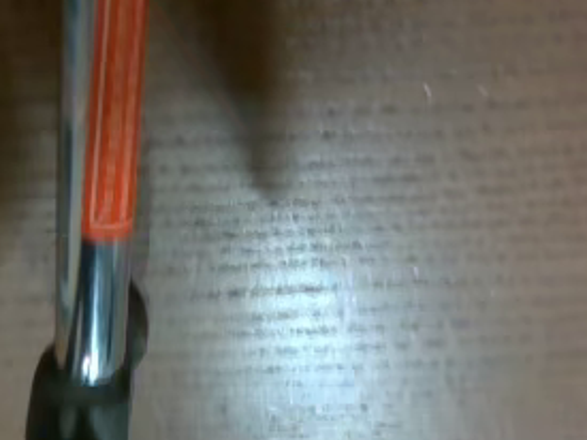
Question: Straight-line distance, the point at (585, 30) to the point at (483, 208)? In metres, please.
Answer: ~0.031m

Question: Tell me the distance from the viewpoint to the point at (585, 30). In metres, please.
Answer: ~0.115m

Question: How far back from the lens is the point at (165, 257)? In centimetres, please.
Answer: ~12.3cm

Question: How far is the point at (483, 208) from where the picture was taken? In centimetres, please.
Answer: ~12.8cm

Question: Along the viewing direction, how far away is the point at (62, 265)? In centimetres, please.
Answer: ~8.4cm

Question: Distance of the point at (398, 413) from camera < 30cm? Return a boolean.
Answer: true

